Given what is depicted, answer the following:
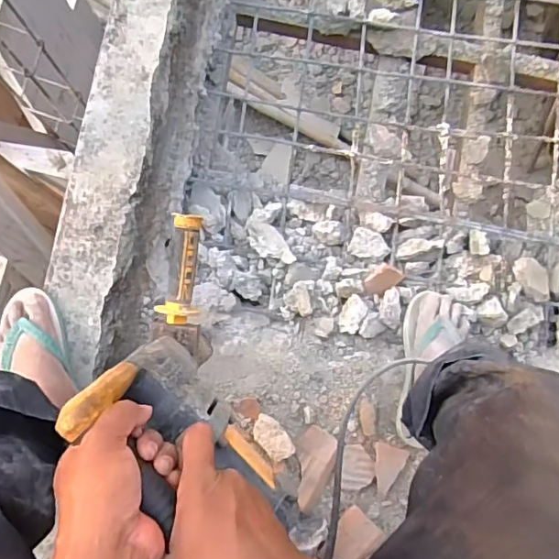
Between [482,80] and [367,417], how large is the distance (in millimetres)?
759

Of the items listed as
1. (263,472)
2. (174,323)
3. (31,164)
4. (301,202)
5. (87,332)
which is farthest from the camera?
(31,164)

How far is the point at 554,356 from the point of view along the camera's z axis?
38.25 inches

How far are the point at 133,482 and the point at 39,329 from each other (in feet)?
1.658

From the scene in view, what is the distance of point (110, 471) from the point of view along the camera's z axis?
357mm

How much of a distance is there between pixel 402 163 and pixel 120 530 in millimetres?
902

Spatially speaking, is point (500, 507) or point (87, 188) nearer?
point (500, 507)

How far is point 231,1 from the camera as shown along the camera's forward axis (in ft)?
3.750

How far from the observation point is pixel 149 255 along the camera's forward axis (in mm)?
933

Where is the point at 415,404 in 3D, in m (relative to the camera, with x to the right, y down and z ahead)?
(0.181, 0.167, 0.713)

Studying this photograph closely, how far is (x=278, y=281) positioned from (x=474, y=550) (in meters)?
0.643

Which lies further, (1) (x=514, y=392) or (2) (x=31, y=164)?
(2) (x=31, y=164)

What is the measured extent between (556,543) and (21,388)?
55.8 cm

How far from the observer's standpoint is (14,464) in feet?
1.769

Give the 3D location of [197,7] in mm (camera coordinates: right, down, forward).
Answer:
(-152, -503, 994)

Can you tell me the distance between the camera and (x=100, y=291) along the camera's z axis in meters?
0.848

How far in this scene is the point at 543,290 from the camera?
3.195ft

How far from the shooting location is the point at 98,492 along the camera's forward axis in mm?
346

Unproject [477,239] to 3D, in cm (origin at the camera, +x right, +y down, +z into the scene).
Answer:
(37.0, -7.4, 100.7)

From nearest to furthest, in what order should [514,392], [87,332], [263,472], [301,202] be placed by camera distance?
[514,392] → [263,472] → [87,332] → [301,202]

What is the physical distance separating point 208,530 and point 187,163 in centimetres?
78.5

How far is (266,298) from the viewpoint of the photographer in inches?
38.86
